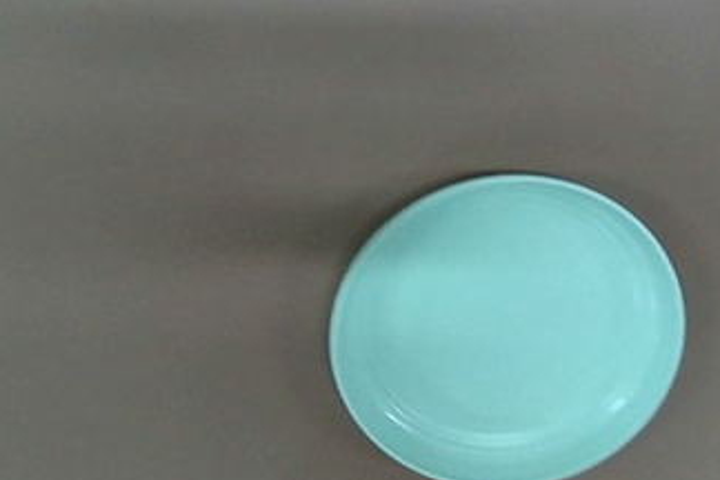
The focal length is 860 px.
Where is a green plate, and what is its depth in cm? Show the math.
Position in the image: (510, 316)
Opposite edges: (332, 331), (683, 331)
Size in the image = 683 − 332 = 351 px
True size ≈ 19.7 cm
Depth = focal length × true size ÷ size in the image = 860 × 19.7 ÷ 351 = 48.3 cm
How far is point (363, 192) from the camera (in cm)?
47.4
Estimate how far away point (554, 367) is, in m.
0.509
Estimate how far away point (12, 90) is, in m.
0.449
